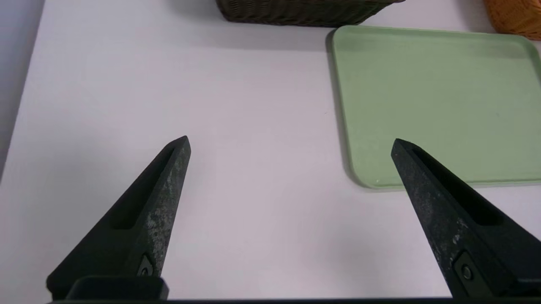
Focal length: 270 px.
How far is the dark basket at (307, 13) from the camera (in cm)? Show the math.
Real span ≈ 22.8 cm
Edges: (222, 13), (375, 13)
Apparent span = 375 − 222 = 153 px
Depth = focal length × real span / apparent span = 270 × 22.8 / 153 = 40.2 cm
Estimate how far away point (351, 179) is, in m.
0.369
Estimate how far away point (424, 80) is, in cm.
43.5
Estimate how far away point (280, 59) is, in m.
0.415
